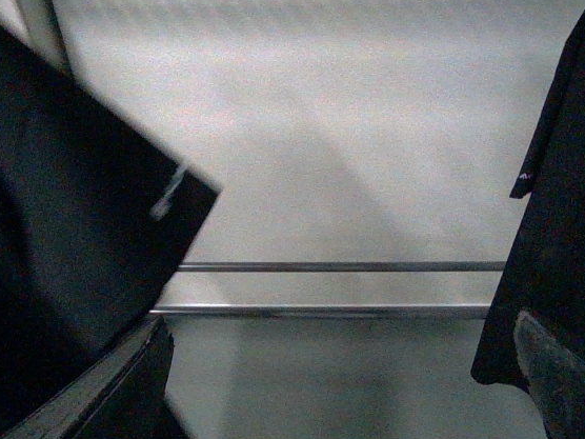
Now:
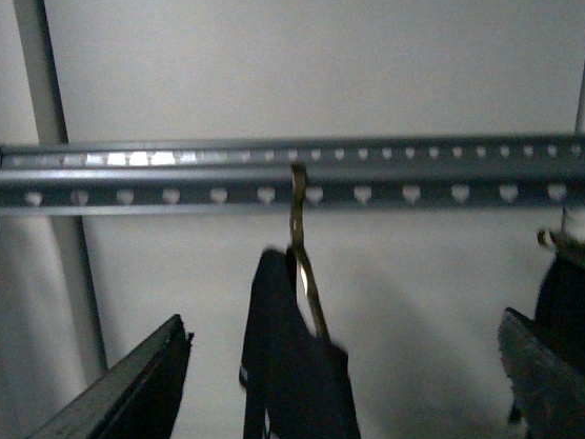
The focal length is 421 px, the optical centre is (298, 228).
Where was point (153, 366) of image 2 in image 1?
on the gripper
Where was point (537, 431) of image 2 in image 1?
on the gripper
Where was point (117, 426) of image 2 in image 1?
on the gripper
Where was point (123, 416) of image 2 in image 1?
on the gripper
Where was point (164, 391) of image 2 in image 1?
on the gripper
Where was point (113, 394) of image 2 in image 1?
on the gripper
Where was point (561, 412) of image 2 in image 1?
on the gripper
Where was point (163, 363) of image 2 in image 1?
on the gripper
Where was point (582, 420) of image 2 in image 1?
on the gripper
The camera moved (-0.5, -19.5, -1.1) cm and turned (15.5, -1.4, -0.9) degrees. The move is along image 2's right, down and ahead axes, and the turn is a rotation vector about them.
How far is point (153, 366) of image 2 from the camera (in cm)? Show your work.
Same point in image 1: it moves with the camera, so can't triangulate
Depth ≈ 8.0 cm
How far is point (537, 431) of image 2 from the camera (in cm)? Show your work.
Same point in image 1: it moves with the camera, so can't triangulate
Depth ≈ 8.5 cm
